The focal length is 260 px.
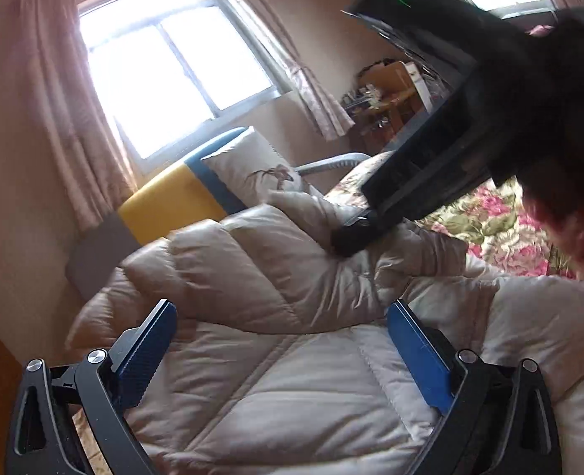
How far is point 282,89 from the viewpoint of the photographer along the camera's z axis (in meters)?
1.603

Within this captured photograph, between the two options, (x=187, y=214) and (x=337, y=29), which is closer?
(x=187, y=214)

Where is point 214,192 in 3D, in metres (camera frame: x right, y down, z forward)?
(-0.343, -0.198, 1.096)

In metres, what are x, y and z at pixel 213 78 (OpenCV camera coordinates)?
(-0.497, -1.023, 1.378)

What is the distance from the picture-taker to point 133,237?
0.947 meters

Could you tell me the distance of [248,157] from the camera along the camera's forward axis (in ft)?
3.478

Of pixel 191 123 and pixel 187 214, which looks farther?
pixel 191 123

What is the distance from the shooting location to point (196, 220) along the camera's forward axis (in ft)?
3.461

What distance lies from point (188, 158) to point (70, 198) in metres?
0.647

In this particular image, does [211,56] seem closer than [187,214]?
No

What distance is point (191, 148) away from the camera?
1.344m

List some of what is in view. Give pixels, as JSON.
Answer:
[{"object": "dark fuzzy sleeve", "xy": [568, 119]}, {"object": "puffy beige quilted jacket", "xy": [284, 379]}]

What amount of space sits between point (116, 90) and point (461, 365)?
67.77 inches

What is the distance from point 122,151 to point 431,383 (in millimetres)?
1405

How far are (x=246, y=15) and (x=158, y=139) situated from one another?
1.064m

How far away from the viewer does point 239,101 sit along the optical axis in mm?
1466

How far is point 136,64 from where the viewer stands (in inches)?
43.24

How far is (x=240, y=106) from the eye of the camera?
1.474 meters
